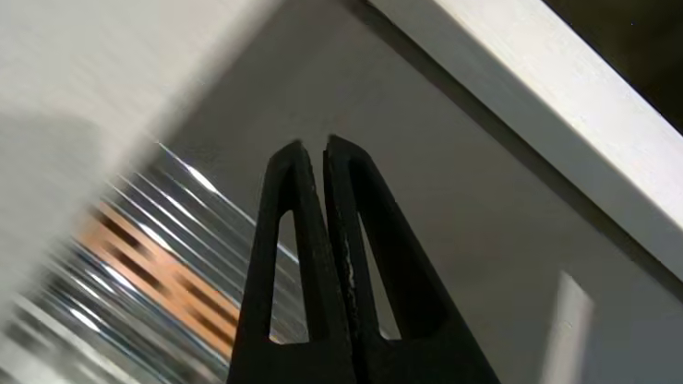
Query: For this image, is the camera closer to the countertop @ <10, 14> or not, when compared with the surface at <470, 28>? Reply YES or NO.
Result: YES
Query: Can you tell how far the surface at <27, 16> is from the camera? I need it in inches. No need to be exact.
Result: 10 in or so.
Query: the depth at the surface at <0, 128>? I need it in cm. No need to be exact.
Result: That's 23 cm.
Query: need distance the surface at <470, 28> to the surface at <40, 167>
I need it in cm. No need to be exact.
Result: Close to 29 cm.
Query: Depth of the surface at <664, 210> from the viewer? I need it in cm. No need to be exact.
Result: Around 45 cm.
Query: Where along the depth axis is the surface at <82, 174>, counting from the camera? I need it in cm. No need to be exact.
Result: Approximately 24 cm.
